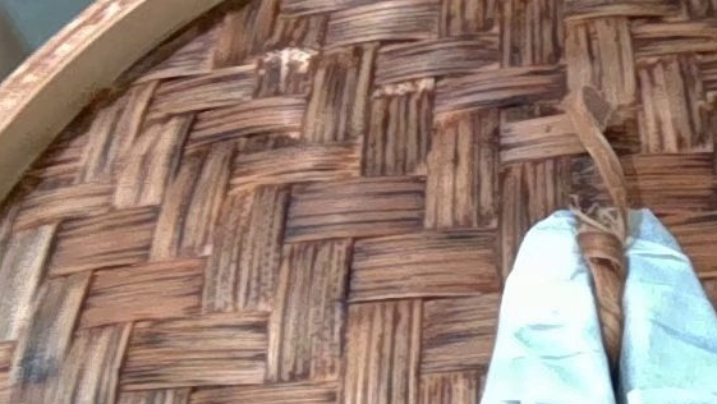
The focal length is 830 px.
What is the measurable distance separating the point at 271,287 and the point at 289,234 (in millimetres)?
11

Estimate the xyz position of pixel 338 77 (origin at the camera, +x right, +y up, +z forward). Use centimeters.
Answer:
(-0.3, 2.7, 18.5)

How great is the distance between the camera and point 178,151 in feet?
0.612

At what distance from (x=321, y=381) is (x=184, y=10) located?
10.4cm

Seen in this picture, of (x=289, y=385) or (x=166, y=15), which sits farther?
(x=166, y=15)

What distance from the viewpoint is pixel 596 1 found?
183mm

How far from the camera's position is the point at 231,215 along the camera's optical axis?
173mm

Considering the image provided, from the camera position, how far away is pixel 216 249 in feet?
0.557

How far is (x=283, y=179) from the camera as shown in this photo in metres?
0.174

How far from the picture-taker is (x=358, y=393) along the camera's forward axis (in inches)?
5.70

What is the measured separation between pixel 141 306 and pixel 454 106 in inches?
2.89

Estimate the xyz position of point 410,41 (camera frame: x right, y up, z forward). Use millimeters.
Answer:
(12, 35, 187)

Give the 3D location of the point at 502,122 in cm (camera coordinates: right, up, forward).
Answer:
(3.0, 1.6, 16.8)

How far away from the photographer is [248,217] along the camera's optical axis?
171mm

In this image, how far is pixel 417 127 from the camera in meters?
0.172

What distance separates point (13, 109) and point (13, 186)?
0.65 inches

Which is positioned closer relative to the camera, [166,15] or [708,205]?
[708,205]

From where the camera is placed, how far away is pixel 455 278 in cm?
15.1

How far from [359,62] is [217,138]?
34mm

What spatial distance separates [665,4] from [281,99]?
0.287 feet
